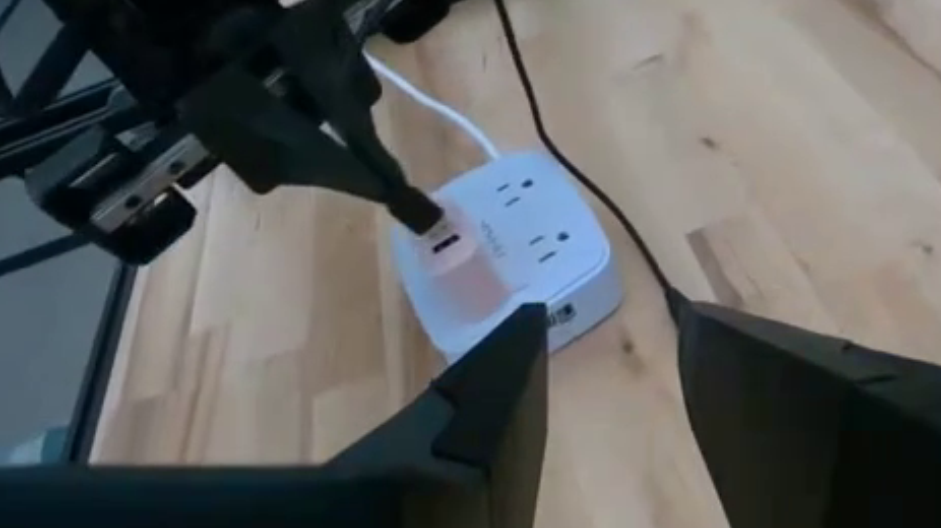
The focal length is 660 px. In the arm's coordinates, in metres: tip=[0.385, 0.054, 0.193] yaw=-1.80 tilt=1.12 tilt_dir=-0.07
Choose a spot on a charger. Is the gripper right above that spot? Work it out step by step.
Charger: pixel (464, 260)
Going straight down, the gripper lands: below the picture
Gap right in the picture ≈ -0.085 m
Gap up in the picture ≈ 0.117 m
Picture right, in the arm's axes = (cos(yaw), sin(yaw)) = (cos(-1.80), sin(-1.80)) = (-0.227, -0.974)
Picture up, in the arm's axes = (-sin(yaw), cos(yaw)) = (0.974, -0.227)
Move = gap right * picture right + gap up * picture up = -0.085 * (-0.227, -0.974) + 0.117 * (0.974, -0.227) = (0.133, 0.056) m
Goal = tip + move = (0.385, 0.054) + (0.133, 0.056) = (0.518, 0.110) m
Distance to move = sqrt(0.133^2 + 0.056^2) = 0.144 m
Lined up (within 0.02 m)? 0.144 >= 0.02, so no
